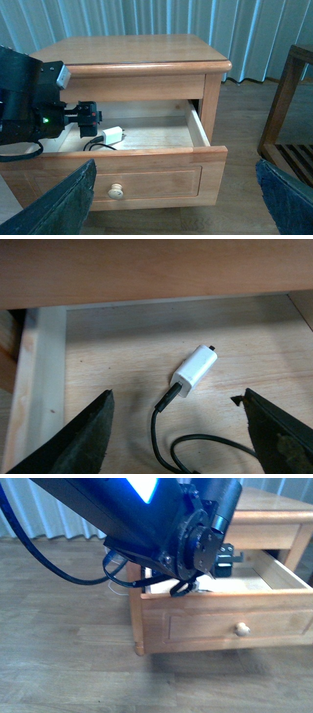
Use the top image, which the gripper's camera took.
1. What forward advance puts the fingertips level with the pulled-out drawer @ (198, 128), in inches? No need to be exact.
11
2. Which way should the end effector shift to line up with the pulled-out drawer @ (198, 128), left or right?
right
